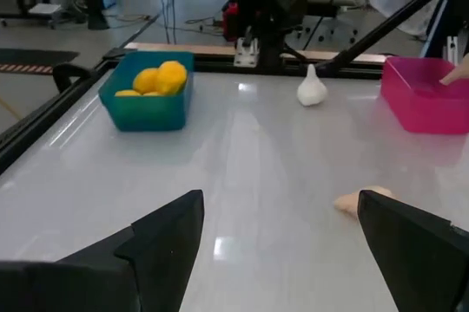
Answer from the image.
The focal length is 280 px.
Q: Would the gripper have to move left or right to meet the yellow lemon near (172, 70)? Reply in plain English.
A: From the hand's current position, the yellow lemon near (172, 70) is to the left.
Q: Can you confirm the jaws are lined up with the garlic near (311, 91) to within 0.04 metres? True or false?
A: False.
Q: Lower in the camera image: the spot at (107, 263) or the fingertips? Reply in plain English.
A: The spot at (107, 263) is lower in the camera image.
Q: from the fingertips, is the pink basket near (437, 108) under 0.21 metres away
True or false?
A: False.
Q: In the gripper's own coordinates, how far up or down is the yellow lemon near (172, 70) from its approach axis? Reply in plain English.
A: The TCP, moving up or down in the end effector's frame to center on the yellow lemon near (172, 70), needs to go 0.035 metres up.
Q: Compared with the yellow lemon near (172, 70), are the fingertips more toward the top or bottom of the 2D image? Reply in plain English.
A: The fingertips are closer to the bottom edge than the yellow lemon near (172, 70).
